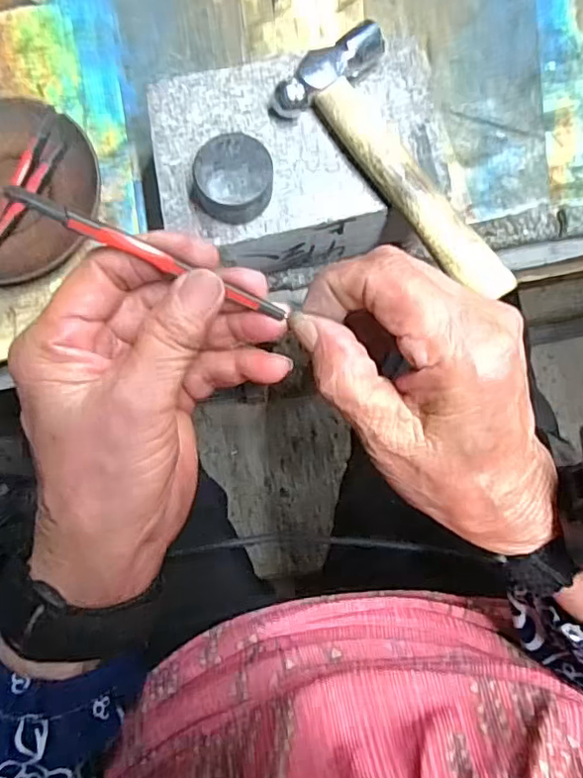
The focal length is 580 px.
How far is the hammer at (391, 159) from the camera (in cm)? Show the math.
Edge pixels: (352, 28), (499, 301)
True span across the line of sight ≈ 15.2 cm
Span in the image = √((499 - 352)² + (301 - 28)²) = 310 px
Distance = focal length × true span / span in the image = 580 × 15.2 / 310 = 28.4 cm
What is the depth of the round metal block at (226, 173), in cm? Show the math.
Edge pixels: (231, 132), (231, 225)
True span across the line of sight ≈ 4.5 cm
Span in the image = 225 - 132 = 93 px
Distance = focal length × true span / span in the image = 580 × 4.5 / 93 = 28.1 cm
